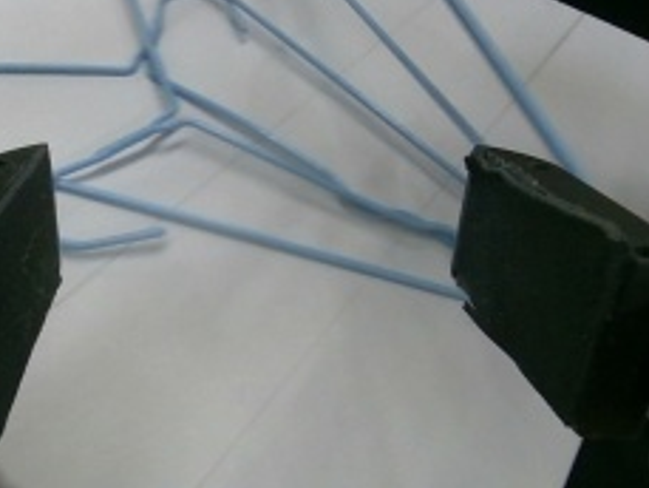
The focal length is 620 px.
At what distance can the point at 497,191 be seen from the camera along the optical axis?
106mm

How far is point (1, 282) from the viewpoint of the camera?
0.259ft

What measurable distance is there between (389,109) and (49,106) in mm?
197

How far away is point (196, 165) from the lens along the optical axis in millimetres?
310

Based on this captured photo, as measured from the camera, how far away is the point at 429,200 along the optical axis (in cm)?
34.2

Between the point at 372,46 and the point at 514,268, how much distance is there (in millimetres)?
344

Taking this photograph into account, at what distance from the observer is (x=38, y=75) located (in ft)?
1.045

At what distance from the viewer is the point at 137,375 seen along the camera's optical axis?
233mm

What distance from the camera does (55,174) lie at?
0.276 meters

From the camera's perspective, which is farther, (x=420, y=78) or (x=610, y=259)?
(x=420, y=78)

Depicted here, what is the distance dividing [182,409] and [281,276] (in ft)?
0.260

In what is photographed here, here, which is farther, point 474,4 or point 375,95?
point 474,4

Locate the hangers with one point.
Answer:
(213, 129)

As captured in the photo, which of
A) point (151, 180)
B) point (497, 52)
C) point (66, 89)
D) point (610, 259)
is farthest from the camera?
point (497, 52)

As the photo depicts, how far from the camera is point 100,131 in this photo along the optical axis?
30.5 centimetres

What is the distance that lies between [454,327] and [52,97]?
0.235 m

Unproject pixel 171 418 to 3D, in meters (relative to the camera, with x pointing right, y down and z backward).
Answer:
(-0.058, 0.066, -0.227)

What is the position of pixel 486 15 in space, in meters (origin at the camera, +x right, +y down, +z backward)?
(0.117, -0.169, -0.481)
